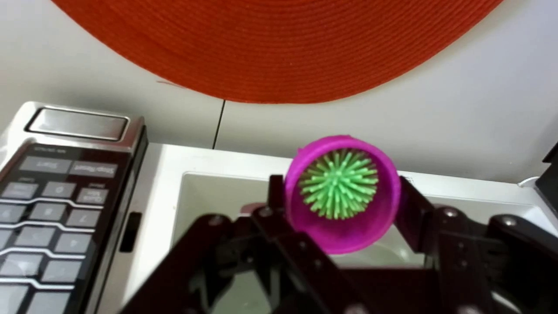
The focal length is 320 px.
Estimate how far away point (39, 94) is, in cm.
28.1
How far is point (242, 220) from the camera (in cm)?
12.5
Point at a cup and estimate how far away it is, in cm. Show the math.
Location: (345, 237)
Endpoints: (295, 157), (388, 229)
Span in pixels = sqrt((388 - 295)^2 + (229 - 157)^2) = 118 px
True span: about 5.8 cm
Depth = focal length * true span / span in pixels = 320 * 5.8 / 118 = 15.7 cm
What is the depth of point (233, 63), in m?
0.27
